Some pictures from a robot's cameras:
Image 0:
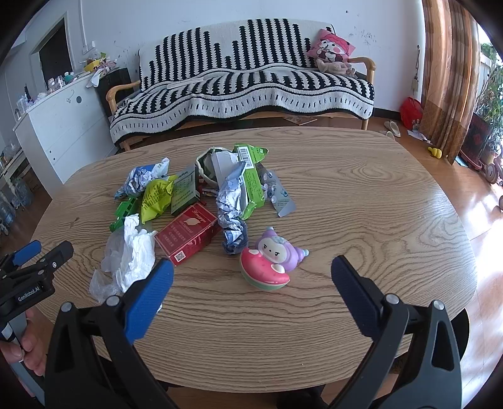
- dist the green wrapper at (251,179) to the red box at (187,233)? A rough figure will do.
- about 12 cm
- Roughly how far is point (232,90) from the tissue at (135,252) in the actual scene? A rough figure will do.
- about 91 cm
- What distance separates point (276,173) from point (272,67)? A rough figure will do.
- about 121 cm
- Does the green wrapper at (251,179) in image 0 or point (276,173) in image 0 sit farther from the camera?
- point (276,173) in image 0
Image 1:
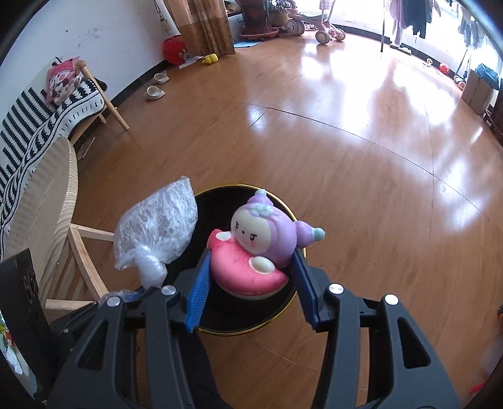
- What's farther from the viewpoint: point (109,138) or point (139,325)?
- point (109,138)
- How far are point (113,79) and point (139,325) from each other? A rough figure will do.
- about 212 cm
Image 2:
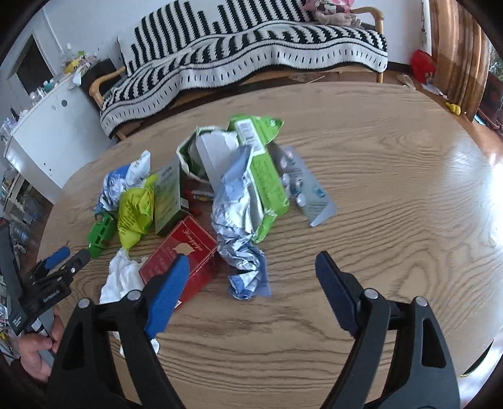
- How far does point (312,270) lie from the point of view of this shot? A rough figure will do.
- about 16 cm
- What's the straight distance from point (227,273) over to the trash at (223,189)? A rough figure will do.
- about 8 cm
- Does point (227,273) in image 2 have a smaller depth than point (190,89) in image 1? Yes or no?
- yes
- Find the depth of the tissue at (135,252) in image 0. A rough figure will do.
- about 21 cm
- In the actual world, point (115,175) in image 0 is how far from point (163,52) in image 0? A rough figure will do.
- about 131 cm
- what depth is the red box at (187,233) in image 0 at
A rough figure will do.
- about 25 cm
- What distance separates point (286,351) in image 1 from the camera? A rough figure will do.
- about 38 cm
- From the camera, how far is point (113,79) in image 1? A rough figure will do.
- about 118 cm
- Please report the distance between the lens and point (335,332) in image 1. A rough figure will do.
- about 5 cm
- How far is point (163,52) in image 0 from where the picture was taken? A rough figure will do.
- about 102 cm
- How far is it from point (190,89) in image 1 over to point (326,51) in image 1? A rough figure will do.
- about 116 cm
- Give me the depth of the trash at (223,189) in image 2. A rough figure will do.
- about 15 cm
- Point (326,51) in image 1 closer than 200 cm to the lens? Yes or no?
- yes
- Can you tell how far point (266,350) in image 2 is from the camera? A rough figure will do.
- about 13 cm
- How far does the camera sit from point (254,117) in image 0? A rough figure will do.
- about 96 cm
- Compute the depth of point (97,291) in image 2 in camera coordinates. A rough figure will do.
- about 19 cm
